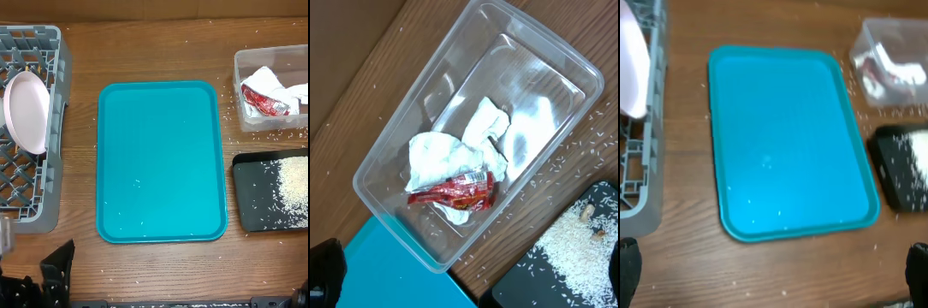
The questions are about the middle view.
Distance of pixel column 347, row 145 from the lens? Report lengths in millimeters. 535 millimeters
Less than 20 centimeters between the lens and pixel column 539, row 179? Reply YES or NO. NO
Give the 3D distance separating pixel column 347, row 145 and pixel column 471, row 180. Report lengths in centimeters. 26.7 centimeters
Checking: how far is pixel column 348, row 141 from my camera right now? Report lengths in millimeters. 532 millimeters
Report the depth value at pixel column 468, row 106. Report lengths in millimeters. 436 millimeters
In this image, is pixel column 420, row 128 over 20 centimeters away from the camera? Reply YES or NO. YES
